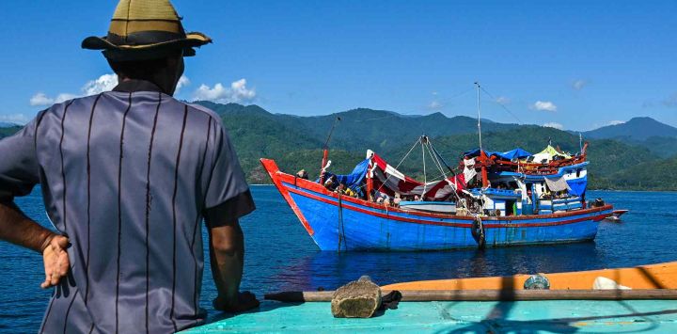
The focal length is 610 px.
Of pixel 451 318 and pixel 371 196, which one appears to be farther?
pixel 371 196

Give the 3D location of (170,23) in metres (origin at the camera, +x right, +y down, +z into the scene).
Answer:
(-0.65, -0.55, 2.35)

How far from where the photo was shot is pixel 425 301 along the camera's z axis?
3.72 meters

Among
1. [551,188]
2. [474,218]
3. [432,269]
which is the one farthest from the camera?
[551,188]

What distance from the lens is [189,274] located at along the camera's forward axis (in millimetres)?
2287

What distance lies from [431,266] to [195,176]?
24.1 meters

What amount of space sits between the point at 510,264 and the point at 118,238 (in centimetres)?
2664

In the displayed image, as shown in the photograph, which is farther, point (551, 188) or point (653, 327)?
point (551, 188)

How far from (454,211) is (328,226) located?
6585 millimetres

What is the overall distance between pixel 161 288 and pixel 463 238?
1108 inches

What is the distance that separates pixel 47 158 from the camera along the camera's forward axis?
7.07 feet

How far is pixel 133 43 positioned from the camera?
2268 mm

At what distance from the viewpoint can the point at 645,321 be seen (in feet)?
11.3

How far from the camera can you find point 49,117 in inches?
85.0

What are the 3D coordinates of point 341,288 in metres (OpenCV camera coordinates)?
(0.02, 0.69, 3.45)

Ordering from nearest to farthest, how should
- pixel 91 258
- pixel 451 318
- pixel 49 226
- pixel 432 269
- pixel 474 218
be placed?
pixel 91 258 < pixel 451 318 < pixel 432 269 < pixel 474 218 < pixel 49 226

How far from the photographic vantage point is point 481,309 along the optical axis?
359 centimetres

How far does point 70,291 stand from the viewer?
221 centimetres

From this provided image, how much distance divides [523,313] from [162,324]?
2132 millimetres

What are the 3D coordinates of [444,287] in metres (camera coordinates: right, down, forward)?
(0.93, 1.05, 5.34)

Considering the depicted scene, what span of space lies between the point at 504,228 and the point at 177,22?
30043 mm

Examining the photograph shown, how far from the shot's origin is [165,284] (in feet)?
7.32

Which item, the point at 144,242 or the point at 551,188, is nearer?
the point at 144,242
